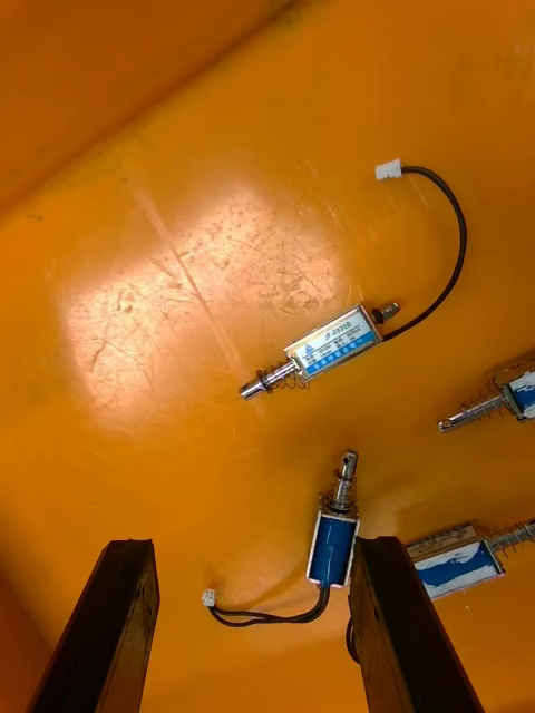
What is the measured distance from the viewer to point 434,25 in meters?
0.135

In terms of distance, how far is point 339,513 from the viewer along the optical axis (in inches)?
6.25

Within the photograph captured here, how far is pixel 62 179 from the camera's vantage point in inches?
6.50

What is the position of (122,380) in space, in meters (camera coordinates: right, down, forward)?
(-0.054, 0.014, 0.175)

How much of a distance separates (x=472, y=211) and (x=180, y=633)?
0.682 ft

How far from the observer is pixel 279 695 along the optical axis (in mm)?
191

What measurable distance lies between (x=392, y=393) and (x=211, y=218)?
91mm

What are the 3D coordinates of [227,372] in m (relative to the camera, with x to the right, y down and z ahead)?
(-0.011, 0.010, 0.167)

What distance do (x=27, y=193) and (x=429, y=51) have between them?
0.150m

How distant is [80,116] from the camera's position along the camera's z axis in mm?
144

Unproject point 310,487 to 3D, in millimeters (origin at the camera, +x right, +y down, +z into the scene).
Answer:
(21, 55, 170)

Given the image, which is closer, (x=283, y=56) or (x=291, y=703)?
(x=283, y=56)

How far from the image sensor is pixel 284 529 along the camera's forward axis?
0.175m

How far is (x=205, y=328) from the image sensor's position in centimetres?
16.5

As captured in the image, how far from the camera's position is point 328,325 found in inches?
5.62

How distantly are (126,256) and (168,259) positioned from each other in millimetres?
17

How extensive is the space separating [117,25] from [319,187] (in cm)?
7.5

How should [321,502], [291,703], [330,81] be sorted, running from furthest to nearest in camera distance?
[291,703]
[321,502]
[330,81]

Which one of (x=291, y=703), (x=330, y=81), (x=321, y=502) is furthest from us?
(x=291, y=703)

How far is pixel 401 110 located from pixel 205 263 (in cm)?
8.3

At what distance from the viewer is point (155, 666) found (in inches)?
7.83

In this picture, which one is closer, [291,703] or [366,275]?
[366,275]

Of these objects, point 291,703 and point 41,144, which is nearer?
point 41,144
